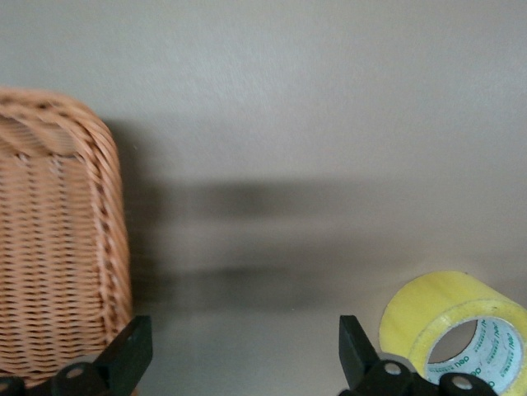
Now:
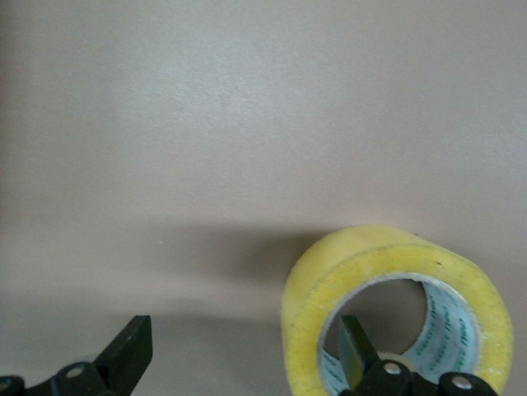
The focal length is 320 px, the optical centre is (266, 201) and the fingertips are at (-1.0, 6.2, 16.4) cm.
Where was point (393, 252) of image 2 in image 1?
[467, 306]
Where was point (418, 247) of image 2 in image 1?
[482, 300]
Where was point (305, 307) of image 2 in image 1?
[415, 347]
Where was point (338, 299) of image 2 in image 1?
[435, 339]
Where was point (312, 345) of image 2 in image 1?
[421, 368]
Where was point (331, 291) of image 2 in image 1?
[430, 335]
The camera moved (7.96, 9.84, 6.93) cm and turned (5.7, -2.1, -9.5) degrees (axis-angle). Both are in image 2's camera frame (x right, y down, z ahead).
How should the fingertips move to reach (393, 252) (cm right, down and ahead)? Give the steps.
Same point in image 1: (467, 306)
Lens distortion: small
Without the rotation = (467, 306) rotated by (-5.7, 2.1, 9.5) degrees = (469, 381)
Disparity in y = 381 - 252 = 129 px
Pixels from centre = 381 - 201 = 180 px
Depth = (focal length · move down - pixels from centre · move ahead) / disparity = (320 · 9.84 - 180 · 6.93) / 129 = (3148.8 - 1247.4) / 129 = 1901.4 / 129 = 14.7 cm
Right of the camera = (x - centre x) · depth / focal length = (393 - 266) · 14.7 / 320 = 5.8 cm
Down from the camera = (y - centre y) · depth / focal length = (252 - 201) · 14.7 / 320 = 2.3 cm
Offset = (right, down, depth) - fingertips = (5.8, 2.3, 14.7) - (-1.0, 6.2, 16.4) = (6.8, -3.9, -1.7) cm
Would the fingertips close on that exact spot? no
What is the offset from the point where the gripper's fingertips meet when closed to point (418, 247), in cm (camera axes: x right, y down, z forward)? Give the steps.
Same point in image 1: (482, 300)
Lens distortion: small
Without the rotation = (482, 300) rotated by (-5.7, 2.1, 9.5) degrees = (486, 377)
Disparity in y = 377 - 247 = 130 px
Pixels from centre = 377 - 201 = 176 px
Depth = (focal length · move down - pixels from centre · move ahead) / disparity = (320 · 9.84 - 176 · 6.93) / 130 = (3148.8 - 1219.68) / 130 = 1929.12 / 130 = 14.8 cm
Right of the camera = (x - centre x) · depth / focal length = (418 - 266) · 14.8 / 320 = 7.0 cm
Down from the camera = (y - centre y) · depth / focal length = (247 - 201) · 14.8 / 320 = 2.1 cm
Offset = (right, down, depth) - fingertips = (7.0, 2.1, 14.8) - (-1.0, 6.2, 16.4) = (8.0, -4.1, -1.6) cm
Would the fingertips close on that exact spot? no
